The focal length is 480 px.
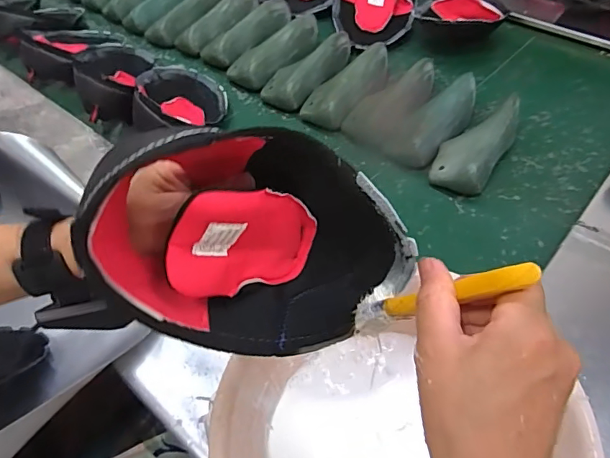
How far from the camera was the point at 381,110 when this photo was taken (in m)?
0.87

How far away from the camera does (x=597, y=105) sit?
0.86m

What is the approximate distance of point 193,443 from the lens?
505 mm

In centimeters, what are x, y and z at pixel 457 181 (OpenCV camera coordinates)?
(23.6, -7.3, 73.3)

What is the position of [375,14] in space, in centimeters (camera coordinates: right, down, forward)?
(15.8, -48.2, 107.4)

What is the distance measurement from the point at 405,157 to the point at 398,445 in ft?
1.52

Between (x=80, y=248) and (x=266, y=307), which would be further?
(x=266, y=307)

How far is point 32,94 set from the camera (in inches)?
38.80

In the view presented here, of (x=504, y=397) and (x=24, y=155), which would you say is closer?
(x=504, y=397)

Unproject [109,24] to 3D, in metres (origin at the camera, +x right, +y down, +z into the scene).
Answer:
(-0.489, -0.513, 1.210)

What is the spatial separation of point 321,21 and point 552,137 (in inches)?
22.90

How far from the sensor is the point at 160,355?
0.57 meters

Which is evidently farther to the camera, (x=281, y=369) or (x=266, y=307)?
(x=281, y=369)

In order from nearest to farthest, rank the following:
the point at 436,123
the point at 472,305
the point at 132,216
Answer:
1. the point at 472,305
2. the point at 132,216
3. the point at 436,123

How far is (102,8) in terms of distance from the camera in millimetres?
1210

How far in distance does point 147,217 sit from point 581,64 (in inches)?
38.08

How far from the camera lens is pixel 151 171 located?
32.2 cm

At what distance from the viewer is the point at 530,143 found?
2.701 feet

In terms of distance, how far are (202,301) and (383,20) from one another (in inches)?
37.21

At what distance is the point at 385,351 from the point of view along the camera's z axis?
0.53 meters

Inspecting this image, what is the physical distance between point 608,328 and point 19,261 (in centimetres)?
61.5

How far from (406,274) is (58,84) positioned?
959 millimetres

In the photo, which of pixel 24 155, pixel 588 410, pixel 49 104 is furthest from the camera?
pixel 49 104
